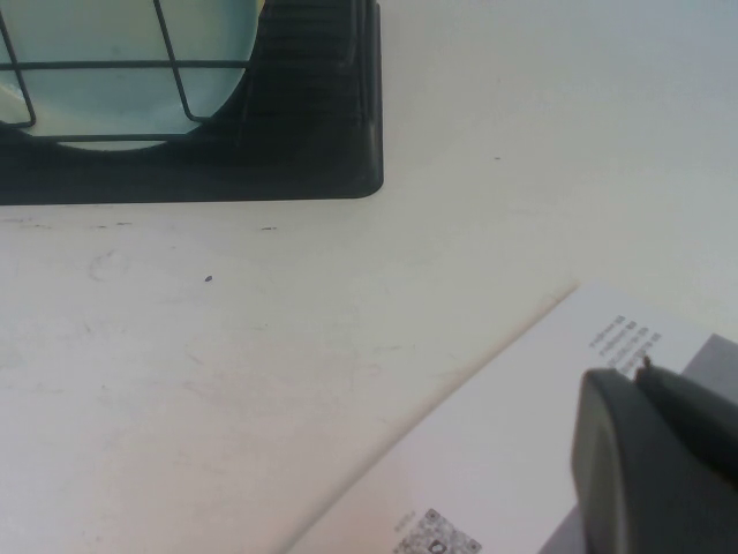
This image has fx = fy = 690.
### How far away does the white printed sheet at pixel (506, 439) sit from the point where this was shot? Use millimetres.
260

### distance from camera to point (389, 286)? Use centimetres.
33.8

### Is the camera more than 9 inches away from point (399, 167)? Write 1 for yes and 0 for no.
1

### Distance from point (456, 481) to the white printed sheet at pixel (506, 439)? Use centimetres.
2.8

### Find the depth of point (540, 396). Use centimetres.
27.8

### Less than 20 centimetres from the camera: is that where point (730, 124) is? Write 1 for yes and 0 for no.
0

